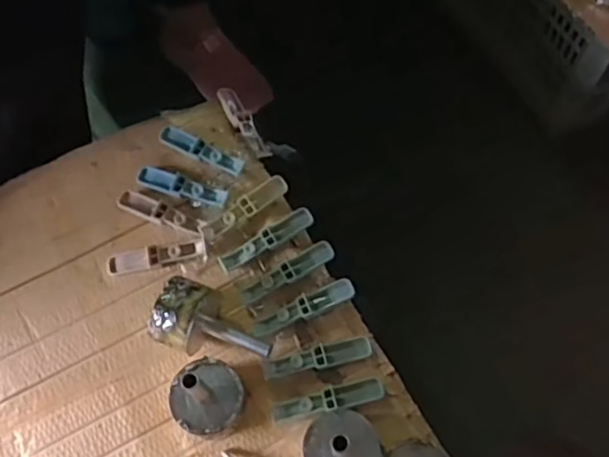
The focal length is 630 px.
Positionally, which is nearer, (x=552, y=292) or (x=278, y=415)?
(x=278, y=415)

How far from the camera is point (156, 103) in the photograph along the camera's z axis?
42.80 inches

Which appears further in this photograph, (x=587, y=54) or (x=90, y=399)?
(x=587, y=54)

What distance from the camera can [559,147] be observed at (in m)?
1.260

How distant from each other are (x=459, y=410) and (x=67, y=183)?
0.734 meters

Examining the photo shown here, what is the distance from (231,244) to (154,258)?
0.077m

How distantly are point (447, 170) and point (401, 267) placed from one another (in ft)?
1.372

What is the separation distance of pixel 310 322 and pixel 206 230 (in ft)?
0.457

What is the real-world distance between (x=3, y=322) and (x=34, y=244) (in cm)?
8.5

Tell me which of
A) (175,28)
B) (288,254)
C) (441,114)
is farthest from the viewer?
(441,114)

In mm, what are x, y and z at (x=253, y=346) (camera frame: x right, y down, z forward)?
(-46, 105, 559)

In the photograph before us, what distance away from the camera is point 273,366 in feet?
1.887

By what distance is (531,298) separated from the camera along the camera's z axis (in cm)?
161.8

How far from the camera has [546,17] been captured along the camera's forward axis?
3.655ft

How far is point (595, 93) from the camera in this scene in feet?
3.607

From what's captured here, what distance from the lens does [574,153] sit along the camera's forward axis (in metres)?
1.238

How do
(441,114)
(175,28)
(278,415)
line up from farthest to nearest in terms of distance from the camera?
(441,114) → (175,28) → (278,415)

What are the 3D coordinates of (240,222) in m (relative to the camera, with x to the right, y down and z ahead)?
(-0.065, -0.007, 0.639)

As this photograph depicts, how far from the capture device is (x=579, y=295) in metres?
1.529

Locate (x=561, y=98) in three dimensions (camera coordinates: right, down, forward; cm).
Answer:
(48.2, -24.4, 118.0)

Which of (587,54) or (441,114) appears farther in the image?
(441,114)

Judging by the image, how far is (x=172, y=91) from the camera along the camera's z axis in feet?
3.564

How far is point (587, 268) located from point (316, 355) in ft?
3.575
